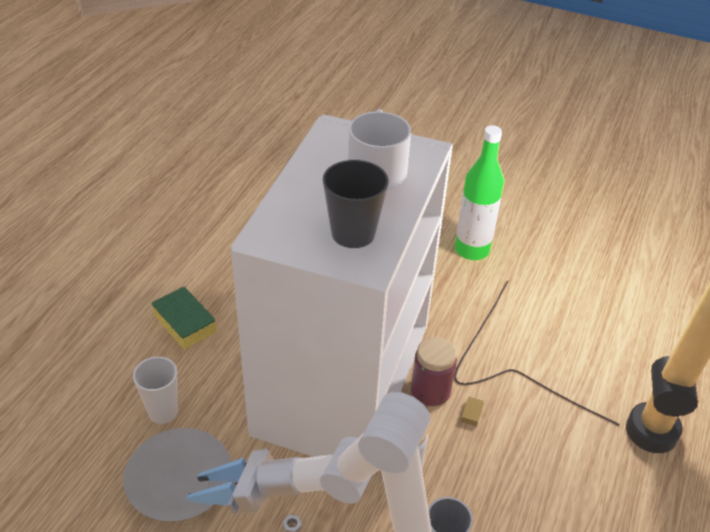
Seen from the camera, the sponge at (184, 317) lies further off than the cup at (354, 214) by about 1.6 ft.
The surface at (486, 238) lies at roughly 5.6 ft from the camera.
Going straight from the cup at (354, 214) to the plate at (172, 472) covers 1.9 ft.
The plate at (172, 472) appears at a camera distance of 4.4 ft.
The camera sees the surface at (477, 225) at a depth of 5.5 ft.
